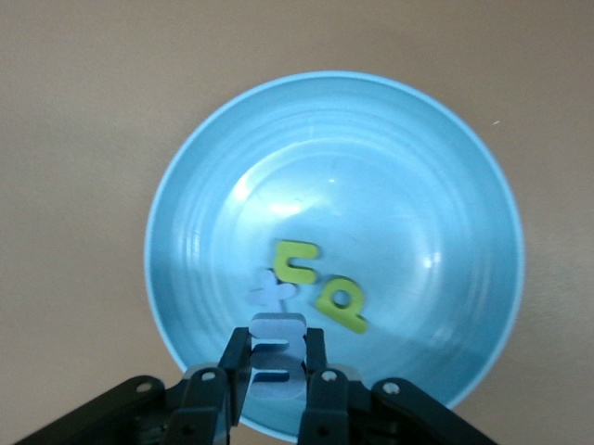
does the surface at column 171, row 371 sit closer to the lens than the surface at column 282, row 387 does
1) Yes
2) No
2) No
What's the camera's distance to the surface at column 247, row 238?
1) 8.0cm
2) 4.9cm
3) 13.0cm
4) 21.1cm
4) 21.1cm
What's the camera's distance to the surface at column 345, row 345?
1) 20.8cm
2) 58.1cm
3) 29.3cm
4) 41.3cm
1) 20.8cm
what is distance of the surface at column 213, row 253 to the camera
1) 9.7cm
2) 21.1cm
3) 45.8cm
2) 21.1cm
Measure the surface at column 213, row 253 to the surface at column 202, row 174, straight line.
1) 2.9cm
2) 1.9cm
3) 1.2cm
4) 4.6cm
4) 4.6cm
depth of the surface at column 269, row 161
1) 10.2cm
2) 20.9cm
2) 20.9cm
What is the depth value of the surface at column 202, row 174?
1) 9.9cm
2) 20.2cm
3) 41.4cm
2) 20.2cm
How far apart, point to point, are the surface at column 345, row 345 and the surface at column 282, row 387?
1) 13.3cm
2) 7.0cm
2) 7.0cm
